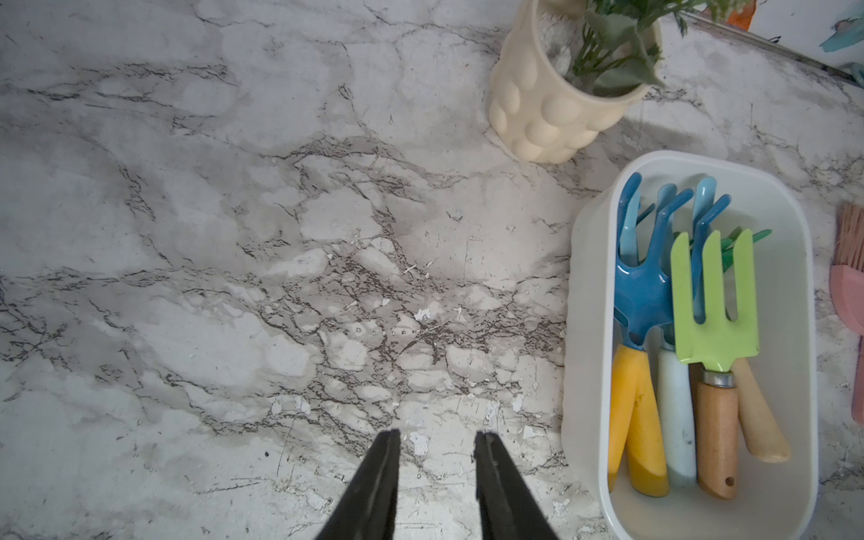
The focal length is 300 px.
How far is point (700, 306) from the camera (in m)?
0.213
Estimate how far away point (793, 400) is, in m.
0.212
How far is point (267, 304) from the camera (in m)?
0.220
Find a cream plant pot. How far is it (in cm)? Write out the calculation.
Location: (547, 119)
Endpoints: (503, 45), (597, 135)
Size in pixels = sqrt((597 - 503)^2 + (135 - 45)^2) = 130 px
Actual size: about 8.7 cm
Depth = focal length * actual size / size in pixels = 300 * 8.7 / 130 = 20.1 cm
